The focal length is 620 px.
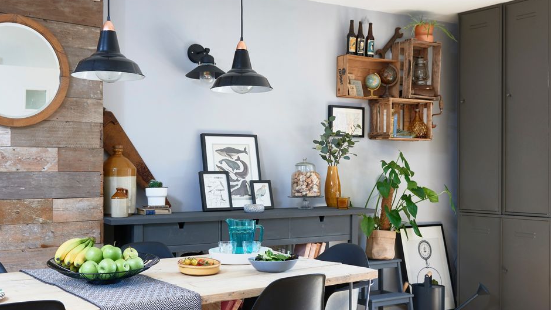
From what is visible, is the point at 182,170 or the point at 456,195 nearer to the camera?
the point at 182,170

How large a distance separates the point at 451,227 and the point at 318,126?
170 centimetres

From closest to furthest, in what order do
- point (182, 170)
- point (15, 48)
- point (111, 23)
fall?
1. point (111, 23)
2. point (15, 48)
3. point (182, 170)

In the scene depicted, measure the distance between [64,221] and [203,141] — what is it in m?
1.17

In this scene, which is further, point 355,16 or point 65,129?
point 355,16

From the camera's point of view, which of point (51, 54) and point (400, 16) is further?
point (400, 16)

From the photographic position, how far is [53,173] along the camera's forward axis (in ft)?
11.4

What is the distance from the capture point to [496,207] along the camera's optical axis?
198 inches

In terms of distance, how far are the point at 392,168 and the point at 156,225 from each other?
6.67 ft

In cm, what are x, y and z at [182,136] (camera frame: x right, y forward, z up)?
(-65, 429, 13)

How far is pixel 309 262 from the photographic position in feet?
9.80

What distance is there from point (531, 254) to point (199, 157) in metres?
2.67

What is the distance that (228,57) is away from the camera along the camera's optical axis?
4.50 m

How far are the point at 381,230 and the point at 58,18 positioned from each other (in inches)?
113

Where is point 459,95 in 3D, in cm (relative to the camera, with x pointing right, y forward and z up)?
(159, 537, 51)

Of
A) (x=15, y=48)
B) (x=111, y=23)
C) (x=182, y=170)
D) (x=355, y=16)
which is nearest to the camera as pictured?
(x=111, y=23)

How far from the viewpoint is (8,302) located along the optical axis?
203 cm

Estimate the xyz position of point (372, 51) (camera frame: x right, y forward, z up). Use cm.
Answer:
(79, 503, 84)

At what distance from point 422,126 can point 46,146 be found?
9.97ft

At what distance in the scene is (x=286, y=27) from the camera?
4.77 meters

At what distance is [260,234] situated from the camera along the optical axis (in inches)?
119

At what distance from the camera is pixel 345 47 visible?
503 cm

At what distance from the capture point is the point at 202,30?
4389mm
